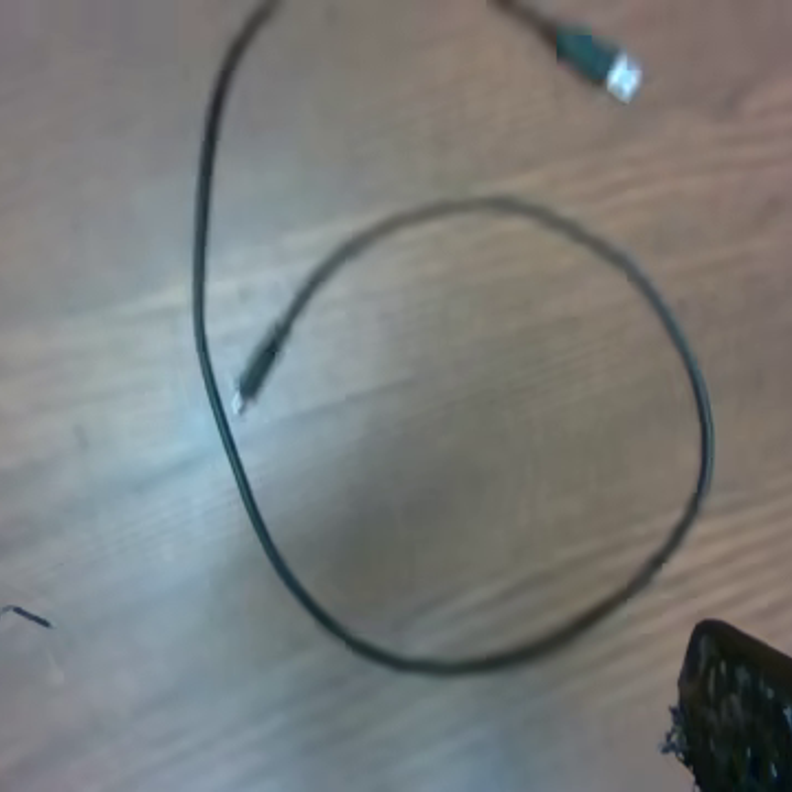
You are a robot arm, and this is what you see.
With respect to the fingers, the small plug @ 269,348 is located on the left.
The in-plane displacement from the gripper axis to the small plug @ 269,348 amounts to 3.1 centimetres to the left and 3.8 centimetres down.
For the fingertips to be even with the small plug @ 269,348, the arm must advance 21.3 centimetres.
